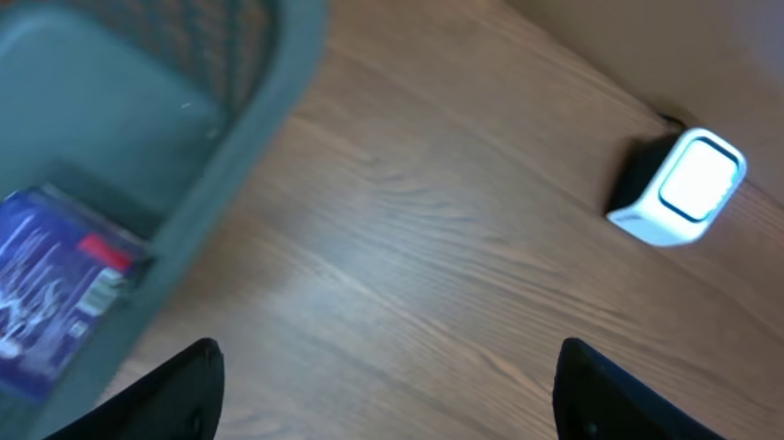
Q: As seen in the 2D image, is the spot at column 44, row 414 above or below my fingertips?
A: below
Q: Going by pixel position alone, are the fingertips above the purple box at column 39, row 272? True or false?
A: false
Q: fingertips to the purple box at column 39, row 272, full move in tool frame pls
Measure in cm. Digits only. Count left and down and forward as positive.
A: [25.0, 11.3, 19.7]
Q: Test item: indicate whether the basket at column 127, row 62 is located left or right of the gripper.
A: left
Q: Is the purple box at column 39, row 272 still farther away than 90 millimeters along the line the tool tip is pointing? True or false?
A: true
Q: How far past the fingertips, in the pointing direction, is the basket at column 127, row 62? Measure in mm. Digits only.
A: 346
